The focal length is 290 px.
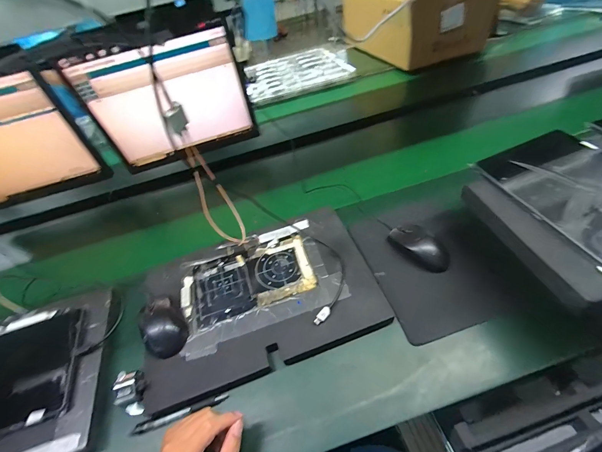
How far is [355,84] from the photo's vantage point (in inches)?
42.53

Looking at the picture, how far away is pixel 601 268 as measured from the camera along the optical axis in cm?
34.1

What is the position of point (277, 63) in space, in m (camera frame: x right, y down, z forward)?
(-0.101, -0.695, 1.249)

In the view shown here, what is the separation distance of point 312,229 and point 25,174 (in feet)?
2.632

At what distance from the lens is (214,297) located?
504 mm

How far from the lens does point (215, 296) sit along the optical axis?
50.5 centimetres

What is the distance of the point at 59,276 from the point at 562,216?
2.699 ft

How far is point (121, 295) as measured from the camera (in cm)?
52.2

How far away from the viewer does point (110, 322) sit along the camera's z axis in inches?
19.15

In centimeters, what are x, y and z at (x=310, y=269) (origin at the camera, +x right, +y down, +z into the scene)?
(1.7, 7.7, 52.1)

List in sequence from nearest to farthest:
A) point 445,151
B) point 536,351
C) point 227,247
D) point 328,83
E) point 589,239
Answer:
point 589,239 → point 536,351 → point 227,247 → point 445,151 → point 328,83

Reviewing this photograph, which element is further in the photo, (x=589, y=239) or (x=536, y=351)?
(x=536, y=351)

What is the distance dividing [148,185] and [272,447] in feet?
2.234

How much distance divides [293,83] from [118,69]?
2.108ft

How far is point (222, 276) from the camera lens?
533 millimetres

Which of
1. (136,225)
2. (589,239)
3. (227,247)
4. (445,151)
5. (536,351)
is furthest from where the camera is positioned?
(136,225)

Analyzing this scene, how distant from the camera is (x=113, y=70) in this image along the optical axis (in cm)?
59.5

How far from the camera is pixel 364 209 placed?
65.2 centimetres

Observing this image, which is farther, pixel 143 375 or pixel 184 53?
pixel 184 53

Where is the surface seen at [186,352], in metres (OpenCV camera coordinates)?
(-0.175, 0.192, 0.443)

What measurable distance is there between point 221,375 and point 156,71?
1.983 ft

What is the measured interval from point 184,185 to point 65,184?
269mm
